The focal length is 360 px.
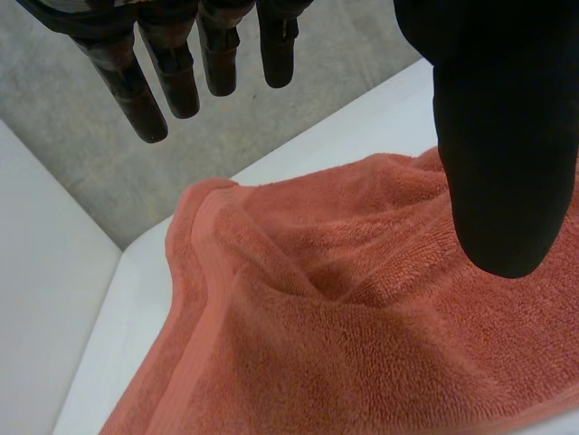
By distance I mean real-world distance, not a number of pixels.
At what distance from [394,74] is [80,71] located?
547 millimetres

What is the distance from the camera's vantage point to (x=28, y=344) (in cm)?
34.0

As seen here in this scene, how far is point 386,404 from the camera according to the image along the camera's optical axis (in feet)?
0.580

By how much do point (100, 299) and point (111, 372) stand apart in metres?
0.185

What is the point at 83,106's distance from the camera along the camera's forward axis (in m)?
0.569

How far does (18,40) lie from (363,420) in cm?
66.3

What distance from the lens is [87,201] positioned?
621 millimetres

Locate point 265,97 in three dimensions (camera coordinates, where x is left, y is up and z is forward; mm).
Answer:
(45, 221, 637)

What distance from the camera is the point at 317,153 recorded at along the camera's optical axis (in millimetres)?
539

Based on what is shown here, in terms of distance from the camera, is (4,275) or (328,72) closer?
(4,275)

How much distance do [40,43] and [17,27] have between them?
0.101ft

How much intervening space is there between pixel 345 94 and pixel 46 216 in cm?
53.3

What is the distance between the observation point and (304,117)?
0.666m

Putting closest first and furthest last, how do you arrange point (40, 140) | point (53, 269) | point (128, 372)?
point (128, 372) → point (53, 269) → point (40, 140)

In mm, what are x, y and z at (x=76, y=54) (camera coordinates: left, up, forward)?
(330, 255, 542)

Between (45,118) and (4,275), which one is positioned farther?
(45,118)

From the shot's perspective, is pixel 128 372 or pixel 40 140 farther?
pixel 40 140

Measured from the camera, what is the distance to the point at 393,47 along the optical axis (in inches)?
26.15

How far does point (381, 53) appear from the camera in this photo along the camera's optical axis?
66.2 cm

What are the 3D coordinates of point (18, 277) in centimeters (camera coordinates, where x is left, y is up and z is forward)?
(29.3, -6.2, 37.9)

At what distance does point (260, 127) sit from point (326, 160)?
0.685 feet

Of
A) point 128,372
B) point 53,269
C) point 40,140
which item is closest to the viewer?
point 128,372

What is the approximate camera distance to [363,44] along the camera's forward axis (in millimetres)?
649
